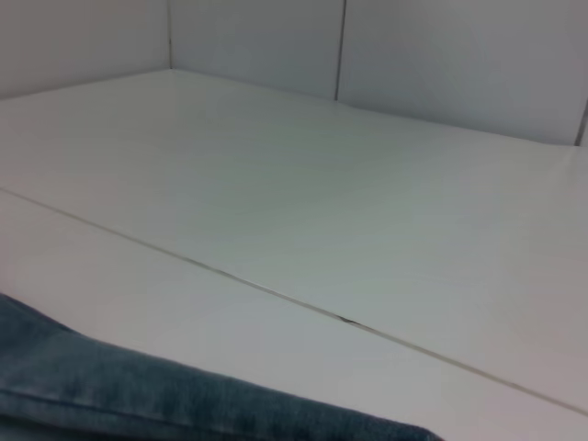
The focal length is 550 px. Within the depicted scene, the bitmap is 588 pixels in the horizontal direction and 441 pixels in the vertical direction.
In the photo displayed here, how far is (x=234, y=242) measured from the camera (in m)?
0.486

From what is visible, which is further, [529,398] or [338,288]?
[338,288]

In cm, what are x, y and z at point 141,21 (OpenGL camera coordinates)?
(-28.5, 36.2, -101.3)

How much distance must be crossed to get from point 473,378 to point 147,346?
0.204m

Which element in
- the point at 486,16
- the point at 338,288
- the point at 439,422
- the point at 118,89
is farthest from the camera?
the point at 118,89

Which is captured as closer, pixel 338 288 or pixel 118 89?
pixel 338 288

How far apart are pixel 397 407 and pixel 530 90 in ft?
2.043

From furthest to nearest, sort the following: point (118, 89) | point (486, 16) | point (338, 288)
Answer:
point (118, 89), point (486, 16), point (338, 288)

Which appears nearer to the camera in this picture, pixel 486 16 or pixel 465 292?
pixel 465 292

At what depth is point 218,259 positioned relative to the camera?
45.8cm

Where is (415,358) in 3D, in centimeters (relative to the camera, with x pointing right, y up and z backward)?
(7.4, -8.8, -35.8)

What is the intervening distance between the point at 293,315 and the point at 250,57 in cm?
71.8

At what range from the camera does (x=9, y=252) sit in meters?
0.450

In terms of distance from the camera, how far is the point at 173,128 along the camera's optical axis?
0.772 m

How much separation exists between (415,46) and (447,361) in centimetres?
61.7

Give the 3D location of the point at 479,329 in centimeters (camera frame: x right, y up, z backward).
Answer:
(12.5, -7.5, -39.1)

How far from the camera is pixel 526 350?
0.372 m

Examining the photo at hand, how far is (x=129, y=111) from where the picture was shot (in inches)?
32.64

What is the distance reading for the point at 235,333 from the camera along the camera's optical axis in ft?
1.217

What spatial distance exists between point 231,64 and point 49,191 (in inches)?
21.68

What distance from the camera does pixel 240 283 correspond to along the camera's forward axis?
42.6 cm

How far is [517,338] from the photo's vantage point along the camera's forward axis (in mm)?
384

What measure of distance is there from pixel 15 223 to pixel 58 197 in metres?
0.060
